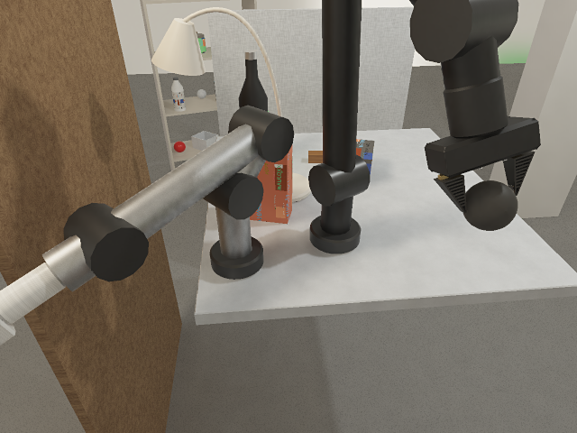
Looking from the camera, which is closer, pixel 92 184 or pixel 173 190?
pixel 173 190

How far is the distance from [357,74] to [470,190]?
271 mm

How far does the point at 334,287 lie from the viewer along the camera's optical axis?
74.3 centimetres

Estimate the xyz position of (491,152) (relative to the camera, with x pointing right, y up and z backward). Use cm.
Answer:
(24.4, 7.7, -48.8)

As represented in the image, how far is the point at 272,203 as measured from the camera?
0.886 metres

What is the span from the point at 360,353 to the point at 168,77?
4515mm

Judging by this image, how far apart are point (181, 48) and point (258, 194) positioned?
36.7cm

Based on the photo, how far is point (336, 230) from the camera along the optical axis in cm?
81.2

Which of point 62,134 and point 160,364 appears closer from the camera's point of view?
point 62,134

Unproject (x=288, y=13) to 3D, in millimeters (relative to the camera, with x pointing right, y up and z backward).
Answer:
(2, 689, -1384)

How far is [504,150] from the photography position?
49.0 cm

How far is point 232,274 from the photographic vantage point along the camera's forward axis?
2.459 feet

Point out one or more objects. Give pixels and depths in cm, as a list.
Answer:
- ball (490, 206): 50.6 cm

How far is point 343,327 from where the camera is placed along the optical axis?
178.5 cm

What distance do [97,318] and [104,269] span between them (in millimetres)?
437

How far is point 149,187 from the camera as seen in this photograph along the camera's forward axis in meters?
0.581

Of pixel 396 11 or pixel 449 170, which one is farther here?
pixel 396 11

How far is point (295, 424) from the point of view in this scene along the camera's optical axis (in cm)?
142.5
